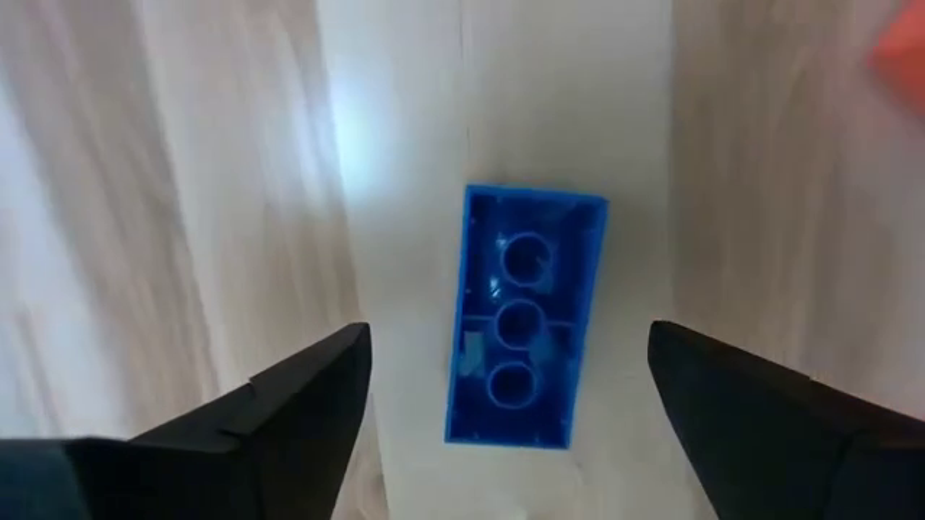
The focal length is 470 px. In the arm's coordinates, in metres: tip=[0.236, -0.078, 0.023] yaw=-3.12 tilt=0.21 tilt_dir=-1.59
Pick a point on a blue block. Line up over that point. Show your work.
Blue block: pixel (522, 334)
Where the gripper would land: (509, 342)
Error right in the picture ≈ 0.003 m
Error up in the picture ≈ 0.002 m
Picture right, in the arm's axes = (cos(yaw), sin(yaw)) = (cos(-3.12), sin(-3.12)) = (-1.000, -0.022)
Picture up, in the arm's axes = (-sin(yaw), cos(yaw)) = (0.022, -1.000)
Move = error right * picture right + error up * picture up = 0.003 * (-1.000, -0.022) + 0.002 * (0.022, -1.000) = (-0.003, -0.002) m
Target = tip + move = (0.236, -0.078) + (-0.003, -0.002) = (0.233, -0.080) m
Length of the move = sqrt((-0.003)^2 + (-0.002)^2) = 0.004 m
Lined up already (within 0.02 m)? 0.004 < 0.02, so yes
